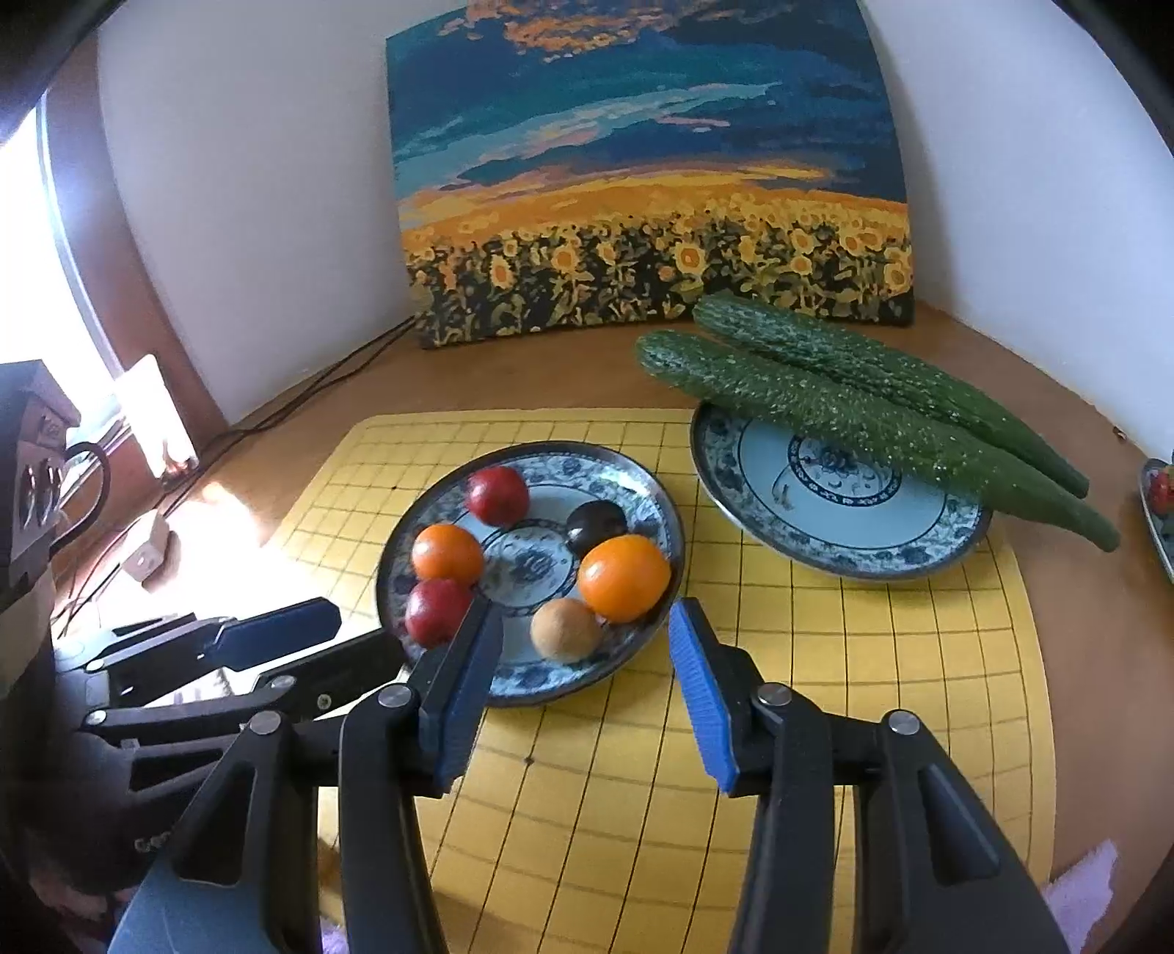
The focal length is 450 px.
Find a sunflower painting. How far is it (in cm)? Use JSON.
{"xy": [593, 160], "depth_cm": 31.7}
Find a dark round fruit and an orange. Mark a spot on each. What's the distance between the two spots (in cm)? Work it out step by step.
Dark round fruit: pixel (596, 521), depth ≈ 19.1 cm
Orange: pixel (625, 574), depth ≈ 16.1 cm
Gap across the image ≈ 2.0 cm
Depth gap = 19.1 − 16.1 = 3.0 cm
Straight-line distance = √(gap across the image² + depth gap²) = √(2.0² + 3.0²) = 3.6 cm
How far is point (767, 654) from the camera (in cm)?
16.2
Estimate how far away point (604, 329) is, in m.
0.390
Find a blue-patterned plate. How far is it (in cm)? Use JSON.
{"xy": [532, 568], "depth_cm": 20.8}
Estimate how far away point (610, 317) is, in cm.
38.5
